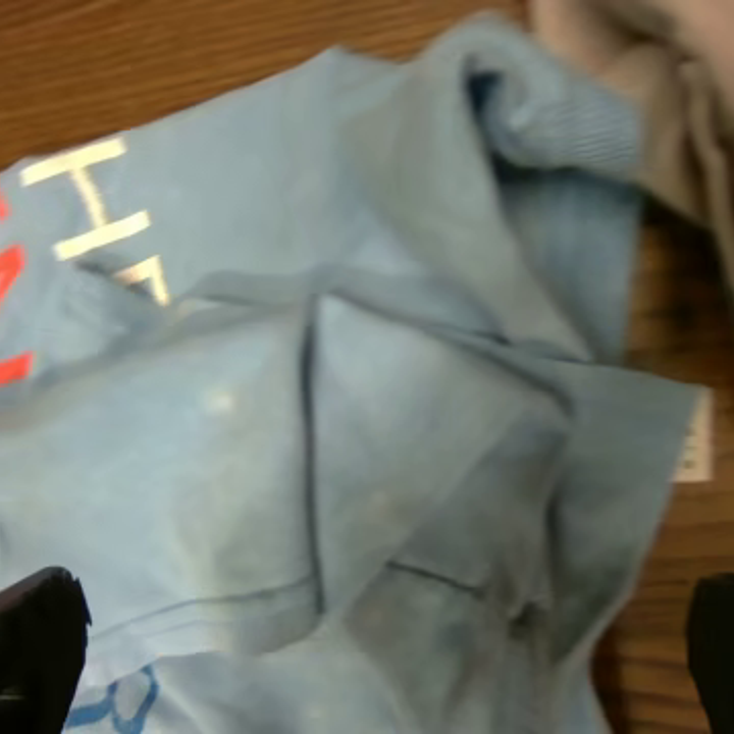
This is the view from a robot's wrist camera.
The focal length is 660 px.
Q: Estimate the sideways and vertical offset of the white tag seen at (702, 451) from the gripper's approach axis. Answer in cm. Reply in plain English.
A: The in-plane displacement from the gripper axis to the white tag seen at (702, 451) amounts to 8.5 cm right and 2.4 cm down.
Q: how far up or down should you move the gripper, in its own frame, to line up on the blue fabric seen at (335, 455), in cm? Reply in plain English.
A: The up/down move of the end effector in its own frame that lines it up with the blue fabric seen at (335, 455) is 2.4 cm down.
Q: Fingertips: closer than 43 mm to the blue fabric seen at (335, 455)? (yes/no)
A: no
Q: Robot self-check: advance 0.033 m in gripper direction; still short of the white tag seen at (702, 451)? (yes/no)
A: yes
